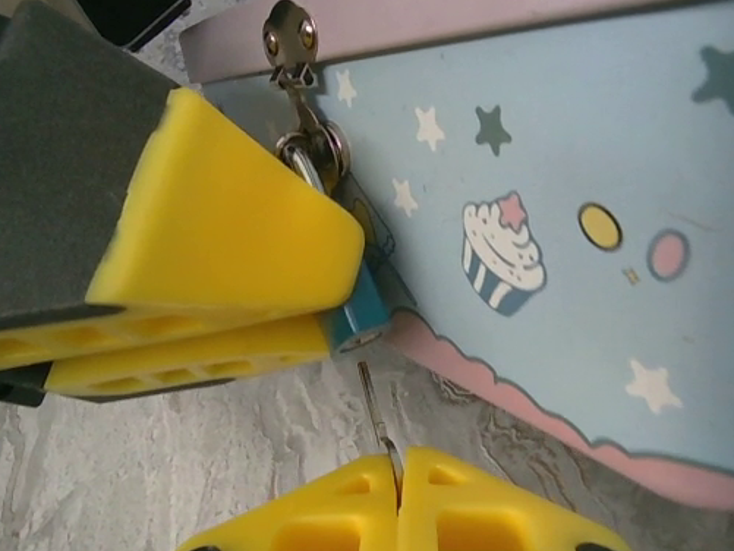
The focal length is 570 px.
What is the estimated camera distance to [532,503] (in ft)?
0.240

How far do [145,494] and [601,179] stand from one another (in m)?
0.239

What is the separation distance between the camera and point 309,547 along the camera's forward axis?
0.074 metres

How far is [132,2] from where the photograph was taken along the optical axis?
5.15 inches

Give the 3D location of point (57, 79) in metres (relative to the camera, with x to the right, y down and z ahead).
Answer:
(-0.041, -0.026, 0.076)

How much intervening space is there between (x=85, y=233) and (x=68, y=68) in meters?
0.023

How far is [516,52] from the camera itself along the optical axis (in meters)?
0.069

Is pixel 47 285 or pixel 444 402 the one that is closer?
pixel 47 285

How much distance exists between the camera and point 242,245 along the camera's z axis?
8.6cm

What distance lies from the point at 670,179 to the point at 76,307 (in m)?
0.071

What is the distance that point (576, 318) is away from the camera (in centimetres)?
7.9

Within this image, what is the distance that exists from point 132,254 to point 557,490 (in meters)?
0.133

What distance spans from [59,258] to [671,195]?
0.239 feet

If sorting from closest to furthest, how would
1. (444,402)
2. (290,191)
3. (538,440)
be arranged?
(290,191) → (538,440) → (444,402)

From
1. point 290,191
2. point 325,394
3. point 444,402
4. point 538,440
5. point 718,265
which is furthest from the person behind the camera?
point 325,394

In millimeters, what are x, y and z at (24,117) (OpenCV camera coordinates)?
(-44, -20, 74)

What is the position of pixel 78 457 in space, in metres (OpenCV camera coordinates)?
(-0.142, 0.090, 0.288)

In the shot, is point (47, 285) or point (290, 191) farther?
point (290, 191)

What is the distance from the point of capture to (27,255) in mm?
71

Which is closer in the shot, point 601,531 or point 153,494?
point 601,531

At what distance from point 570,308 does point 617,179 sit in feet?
0.068

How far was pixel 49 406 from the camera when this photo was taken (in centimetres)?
33.6

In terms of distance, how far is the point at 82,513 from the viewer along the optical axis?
25.9cm
